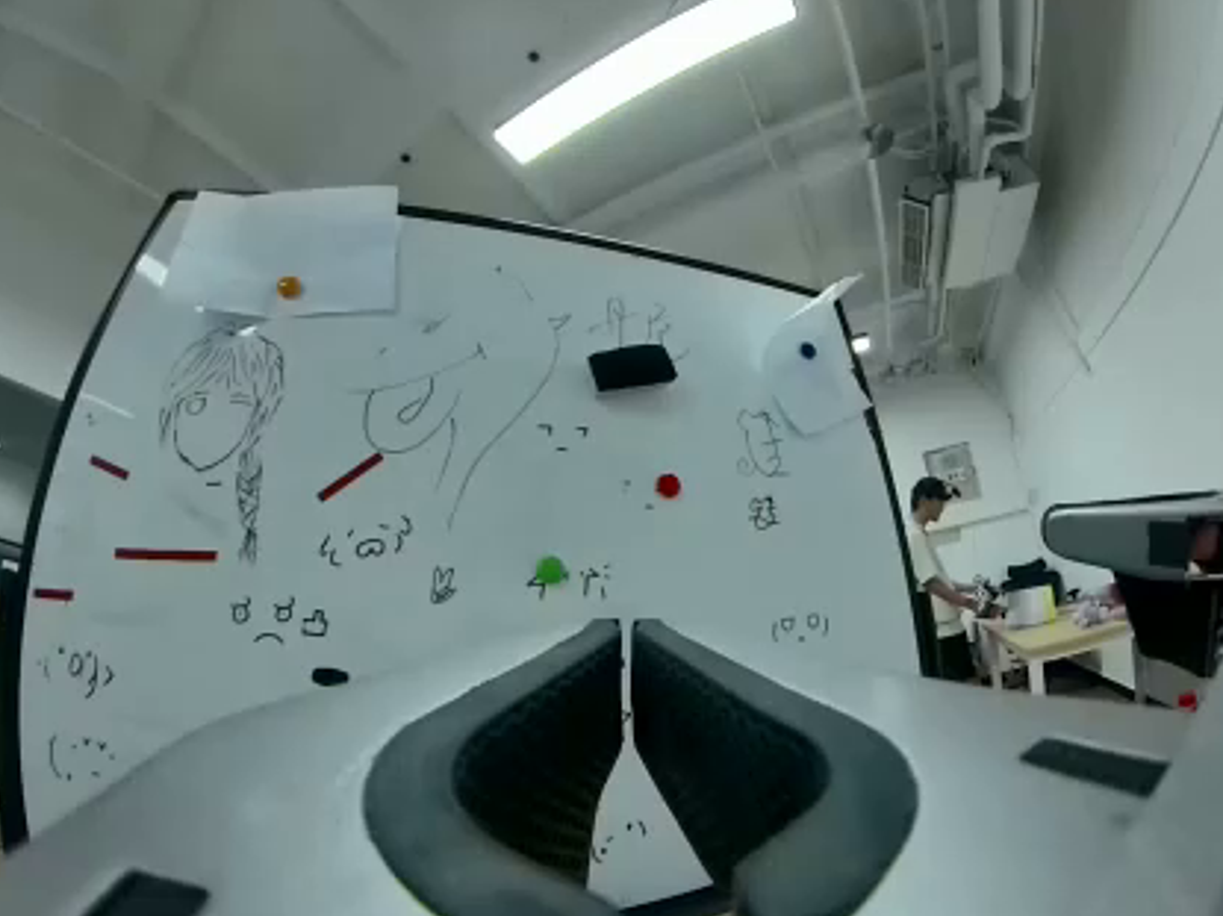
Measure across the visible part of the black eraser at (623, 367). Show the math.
Physical size: about 11.0 cm
Edge pixels: (589, 372), (671, 362)
Apparent size = sqrt((671 - 589)^2 + (372 - 362)^2) = 83 px
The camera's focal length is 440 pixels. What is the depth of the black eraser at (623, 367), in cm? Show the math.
Distance from the camera = focal length * physical size / apparent size = 440 * 11.0 / 83 = 58.3 cm
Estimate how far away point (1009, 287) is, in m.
2.91
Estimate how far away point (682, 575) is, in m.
0.50
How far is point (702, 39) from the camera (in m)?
1.24
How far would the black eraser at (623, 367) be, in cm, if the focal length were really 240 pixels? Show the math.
Distance from the camera = focal length * physical size / apparent size = 240 * 11.0 / 83 = 31.8 cm
